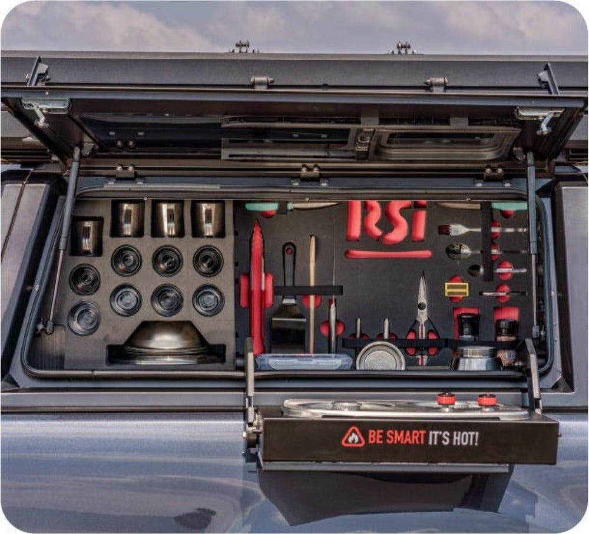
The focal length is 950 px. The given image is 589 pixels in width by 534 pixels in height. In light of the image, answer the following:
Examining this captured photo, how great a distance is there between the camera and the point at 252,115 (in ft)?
10.1

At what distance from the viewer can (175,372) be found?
119 inches

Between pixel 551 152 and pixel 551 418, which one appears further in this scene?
pixel 551 152

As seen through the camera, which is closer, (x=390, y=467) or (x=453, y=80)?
(x=390, y=467)

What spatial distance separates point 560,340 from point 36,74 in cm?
189

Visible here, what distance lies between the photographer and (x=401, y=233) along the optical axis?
12.2ft

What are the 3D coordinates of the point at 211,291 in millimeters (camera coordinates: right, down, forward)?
(-311, 91, 3562)

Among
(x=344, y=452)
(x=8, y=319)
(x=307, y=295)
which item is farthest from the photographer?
(x=307, y=295)

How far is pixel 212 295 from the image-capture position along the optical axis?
357cm

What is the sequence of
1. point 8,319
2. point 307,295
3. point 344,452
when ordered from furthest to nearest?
point 307,295, point 8,319, point 344,452

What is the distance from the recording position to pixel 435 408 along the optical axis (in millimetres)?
2783

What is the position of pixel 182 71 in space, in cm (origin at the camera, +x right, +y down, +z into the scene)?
(-40, -69, 334)

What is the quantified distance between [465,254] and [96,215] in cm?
144

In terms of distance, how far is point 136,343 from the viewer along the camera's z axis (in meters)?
3.49

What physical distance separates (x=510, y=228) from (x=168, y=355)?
1.42m

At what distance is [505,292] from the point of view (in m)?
3.70

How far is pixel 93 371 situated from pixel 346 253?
1186 millimetres

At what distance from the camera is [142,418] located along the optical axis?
9.36ft

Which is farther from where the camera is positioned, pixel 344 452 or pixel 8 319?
pixel 8 319

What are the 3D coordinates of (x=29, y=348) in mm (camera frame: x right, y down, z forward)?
(-897, 275, 3209)

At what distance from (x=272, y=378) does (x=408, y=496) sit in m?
0.57

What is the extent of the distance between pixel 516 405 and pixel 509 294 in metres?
0.75

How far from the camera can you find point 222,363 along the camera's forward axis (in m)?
3.51
